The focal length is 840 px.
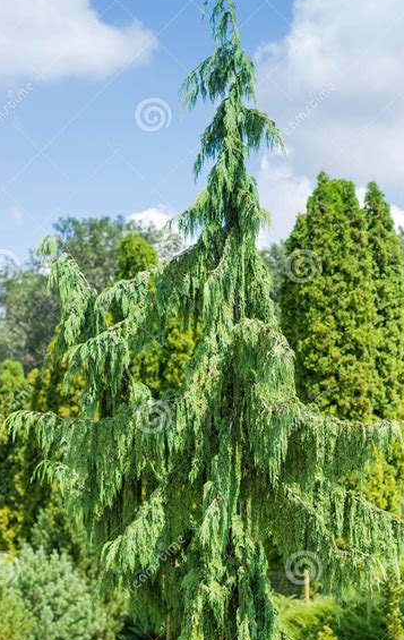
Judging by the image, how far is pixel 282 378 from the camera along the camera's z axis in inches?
200

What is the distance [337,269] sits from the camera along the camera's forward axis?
13.1 metres

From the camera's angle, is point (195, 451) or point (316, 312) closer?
point (195, 451)

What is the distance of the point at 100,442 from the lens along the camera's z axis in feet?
17.8

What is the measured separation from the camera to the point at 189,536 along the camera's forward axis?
566cm

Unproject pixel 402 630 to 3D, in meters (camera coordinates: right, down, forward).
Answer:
(2.38, 3.68, 9.82)

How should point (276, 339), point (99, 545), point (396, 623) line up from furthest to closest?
1. point (396, 623)
2. point (99, 545)
3. point (276, 339)

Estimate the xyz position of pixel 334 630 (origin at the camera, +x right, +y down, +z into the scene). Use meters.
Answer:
(1.74, 4.07, 10.88)

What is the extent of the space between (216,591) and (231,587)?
0.73 feet

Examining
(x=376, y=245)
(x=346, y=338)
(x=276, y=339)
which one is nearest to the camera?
(x=276, y=339)

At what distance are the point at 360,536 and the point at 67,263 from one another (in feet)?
8.88

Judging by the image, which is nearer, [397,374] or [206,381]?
[206,381]

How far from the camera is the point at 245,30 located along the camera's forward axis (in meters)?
5.89

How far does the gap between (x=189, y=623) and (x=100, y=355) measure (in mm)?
1770

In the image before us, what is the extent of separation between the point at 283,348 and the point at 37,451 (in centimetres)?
1071

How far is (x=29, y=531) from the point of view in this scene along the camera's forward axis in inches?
561

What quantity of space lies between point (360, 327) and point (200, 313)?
7.31m

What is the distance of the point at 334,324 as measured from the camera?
12.8 metres

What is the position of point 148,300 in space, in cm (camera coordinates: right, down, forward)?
(-36, -13, 582)

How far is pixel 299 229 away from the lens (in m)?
13.4

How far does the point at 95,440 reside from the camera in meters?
5.43

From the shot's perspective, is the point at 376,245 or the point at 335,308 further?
the point at 376,245

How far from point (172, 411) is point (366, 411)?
749 centimetres
